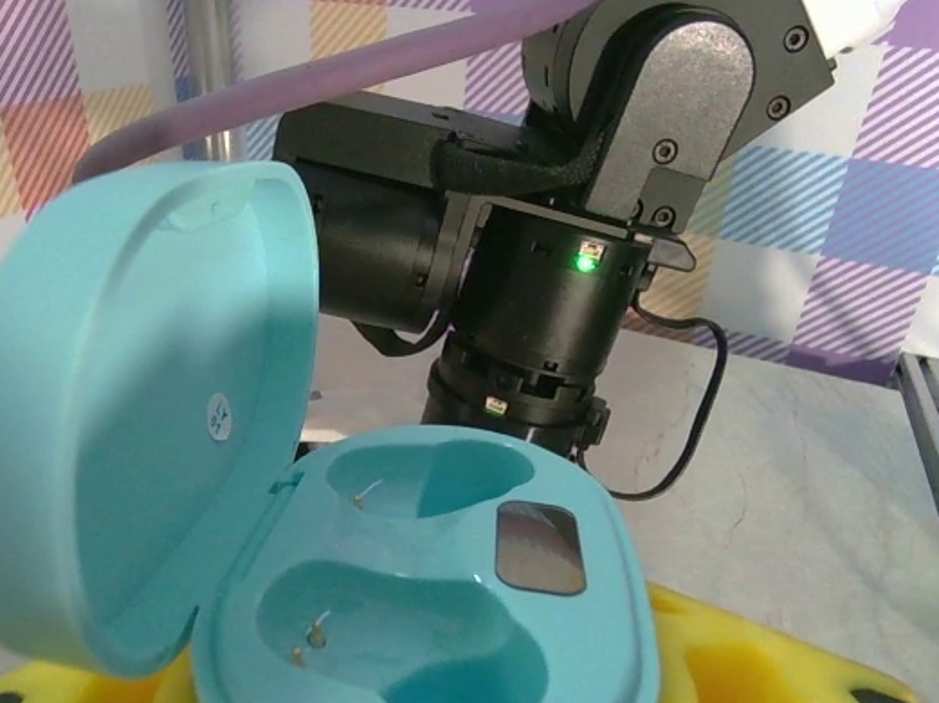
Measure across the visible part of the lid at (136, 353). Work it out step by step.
True size ≈ 5.0 cm
Edges: (90, 667), (165, 165)
Size in the image = √((165 − 90)² + (667 − 165)²) = 508 px
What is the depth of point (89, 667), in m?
0.065
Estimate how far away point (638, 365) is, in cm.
59.5
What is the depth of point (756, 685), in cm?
7.6
